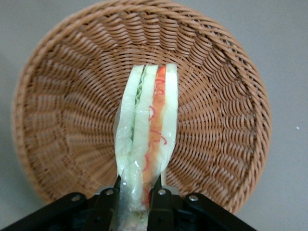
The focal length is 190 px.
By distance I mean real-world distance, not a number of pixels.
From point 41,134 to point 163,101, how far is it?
17.6cm

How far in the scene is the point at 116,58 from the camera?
0.23 meters

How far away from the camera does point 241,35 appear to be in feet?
0.76

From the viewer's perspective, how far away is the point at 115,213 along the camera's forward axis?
0.324 ft

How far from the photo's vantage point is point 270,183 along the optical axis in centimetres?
26.8

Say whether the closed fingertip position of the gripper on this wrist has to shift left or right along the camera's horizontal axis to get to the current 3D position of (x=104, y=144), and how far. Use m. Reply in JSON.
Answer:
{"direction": "left", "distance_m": 0.058}

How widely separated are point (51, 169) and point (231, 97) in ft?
0.80

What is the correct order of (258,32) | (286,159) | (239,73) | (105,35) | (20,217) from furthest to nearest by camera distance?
1. (20,217)
2. (286,159)
3. (258,32)
4. (105,35)
5. (239,73)

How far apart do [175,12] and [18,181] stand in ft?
1.07

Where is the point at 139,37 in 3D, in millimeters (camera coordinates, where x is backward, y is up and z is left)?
(-217, 94, 19)

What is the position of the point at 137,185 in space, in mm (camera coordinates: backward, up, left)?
(-133, -48, 13)

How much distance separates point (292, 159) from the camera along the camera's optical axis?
26.0 cm

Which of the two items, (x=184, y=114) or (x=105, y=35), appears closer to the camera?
(x=105, y=35)

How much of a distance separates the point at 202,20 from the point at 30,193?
1.119 feet

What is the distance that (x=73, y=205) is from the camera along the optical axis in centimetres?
10.4

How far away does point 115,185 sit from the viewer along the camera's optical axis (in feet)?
0.43

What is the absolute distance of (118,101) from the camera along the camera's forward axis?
0.795ft

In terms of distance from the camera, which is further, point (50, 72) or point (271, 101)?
point (271, 101)

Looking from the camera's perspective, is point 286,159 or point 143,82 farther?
point 286,159

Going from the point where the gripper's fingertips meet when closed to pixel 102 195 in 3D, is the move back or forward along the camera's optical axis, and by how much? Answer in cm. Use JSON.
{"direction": "back", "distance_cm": 4.9}

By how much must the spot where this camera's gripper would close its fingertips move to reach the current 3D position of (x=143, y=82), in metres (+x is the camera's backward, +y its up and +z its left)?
(-0.003, 0.084, -0.002)

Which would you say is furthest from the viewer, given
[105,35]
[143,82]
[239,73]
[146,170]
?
[105,35]

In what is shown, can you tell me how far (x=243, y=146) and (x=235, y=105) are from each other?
0.05 meters

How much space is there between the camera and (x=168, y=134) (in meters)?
0.15

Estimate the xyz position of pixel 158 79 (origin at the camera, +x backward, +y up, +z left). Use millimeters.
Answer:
(-168, 34, -3)

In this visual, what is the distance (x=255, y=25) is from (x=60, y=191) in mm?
327

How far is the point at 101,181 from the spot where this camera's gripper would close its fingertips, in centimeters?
12.8
